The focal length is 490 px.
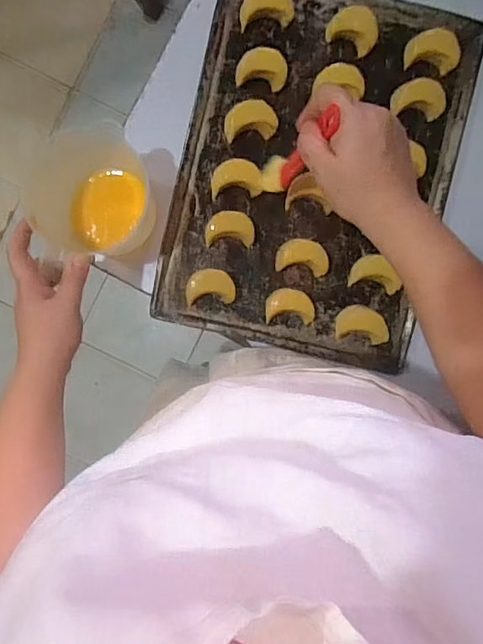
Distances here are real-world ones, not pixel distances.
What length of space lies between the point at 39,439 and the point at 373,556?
33.6 centimetres

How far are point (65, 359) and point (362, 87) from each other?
0.465m

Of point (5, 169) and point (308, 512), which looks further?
point (5, 169)

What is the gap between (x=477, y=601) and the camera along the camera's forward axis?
169mm

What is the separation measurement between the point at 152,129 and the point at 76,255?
0.216m

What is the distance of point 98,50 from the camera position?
4.517 feet

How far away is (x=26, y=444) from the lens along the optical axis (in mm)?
419

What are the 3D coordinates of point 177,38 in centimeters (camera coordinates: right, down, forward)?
(-7.9, -35.4, 61.3)

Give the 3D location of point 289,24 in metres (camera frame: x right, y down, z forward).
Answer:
(0.060, -0.369, 0.609)

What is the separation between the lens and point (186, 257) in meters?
0.621

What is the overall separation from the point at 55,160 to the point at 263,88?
97.5cm

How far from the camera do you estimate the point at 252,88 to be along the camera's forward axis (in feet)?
2.022

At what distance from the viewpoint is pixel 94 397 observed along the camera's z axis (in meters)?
1.376

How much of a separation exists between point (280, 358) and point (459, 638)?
35.5 cm

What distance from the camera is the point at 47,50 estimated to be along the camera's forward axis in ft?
4.598

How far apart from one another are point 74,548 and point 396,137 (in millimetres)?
373

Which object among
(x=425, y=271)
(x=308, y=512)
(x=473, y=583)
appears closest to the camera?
(x=473, y=583)

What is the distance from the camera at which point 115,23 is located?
4.395 ft

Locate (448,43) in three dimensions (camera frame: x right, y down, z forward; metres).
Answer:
(0.254, -0.342, 0.602)

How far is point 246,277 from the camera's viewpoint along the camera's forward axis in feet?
2.046

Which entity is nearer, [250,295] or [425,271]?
[425,271]

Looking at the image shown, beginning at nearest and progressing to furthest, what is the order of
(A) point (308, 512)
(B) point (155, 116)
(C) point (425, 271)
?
(A) point (308, 512), (C) point (425, 271), (B) point (155, 116)

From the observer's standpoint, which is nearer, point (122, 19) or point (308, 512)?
point (308, 512)
